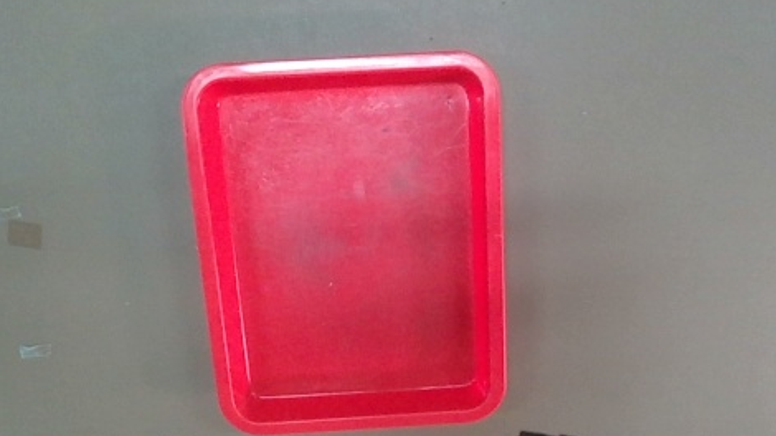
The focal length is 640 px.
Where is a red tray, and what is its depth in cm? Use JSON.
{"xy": [347, 195], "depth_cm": 57.3}
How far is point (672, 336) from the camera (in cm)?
61.4
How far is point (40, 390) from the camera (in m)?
0.61
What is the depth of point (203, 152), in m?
0.54
